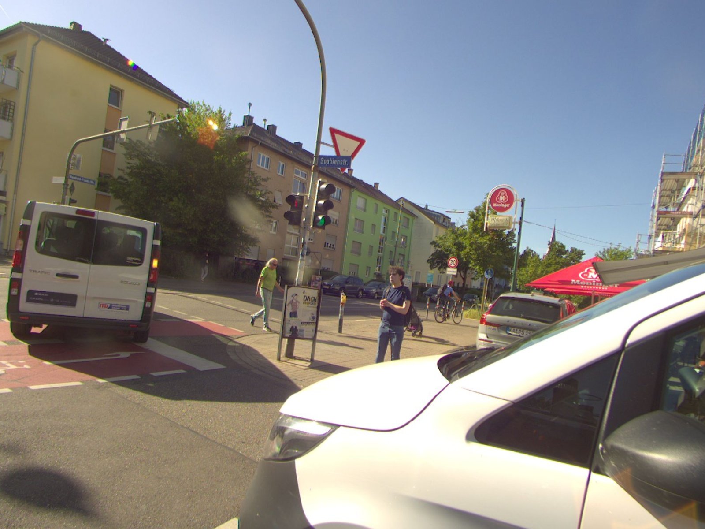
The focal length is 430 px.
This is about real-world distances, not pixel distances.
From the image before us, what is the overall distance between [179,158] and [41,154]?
809 cm

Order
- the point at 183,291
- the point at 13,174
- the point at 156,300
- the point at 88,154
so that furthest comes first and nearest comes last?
the point at 88,154 → the point at 13,174 → the point at 183,291 → the point at 156,300

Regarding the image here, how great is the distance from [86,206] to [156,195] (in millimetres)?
6233

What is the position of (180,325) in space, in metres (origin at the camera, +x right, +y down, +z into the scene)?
(-3.80, 1.29, 9.44)

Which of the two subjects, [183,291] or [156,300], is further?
[183,291]

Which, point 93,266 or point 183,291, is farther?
point 183,291

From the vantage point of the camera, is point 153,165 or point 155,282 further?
point 153,165

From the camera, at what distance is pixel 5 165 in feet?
79.7

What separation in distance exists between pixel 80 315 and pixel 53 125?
25.3 meters

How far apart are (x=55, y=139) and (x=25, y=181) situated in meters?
2.96

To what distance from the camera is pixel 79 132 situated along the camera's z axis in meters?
26.7

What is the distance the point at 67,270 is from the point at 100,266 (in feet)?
1.29

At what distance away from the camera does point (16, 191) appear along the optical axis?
24043mm

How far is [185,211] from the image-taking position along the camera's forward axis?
2356 centimetres

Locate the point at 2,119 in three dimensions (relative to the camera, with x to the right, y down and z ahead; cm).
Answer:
(-1924, -758, 2377)

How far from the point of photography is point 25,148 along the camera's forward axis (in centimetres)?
2435

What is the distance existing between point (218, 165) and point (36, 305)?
1984cm

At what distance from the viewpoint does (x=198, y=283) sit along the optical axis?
82.2 ft

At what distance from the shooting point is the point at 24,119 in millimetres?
24205

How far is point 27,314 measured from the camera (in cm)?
575

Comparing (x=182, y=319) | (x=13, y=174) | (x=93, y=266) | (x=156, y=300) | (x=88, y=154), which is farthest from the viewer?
(x=88, y=154)

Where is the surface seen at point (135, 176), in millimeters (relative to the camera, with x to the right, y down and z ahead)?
(-12755, -4880, 25284)

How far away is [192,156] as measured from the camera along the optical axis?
26299 mm
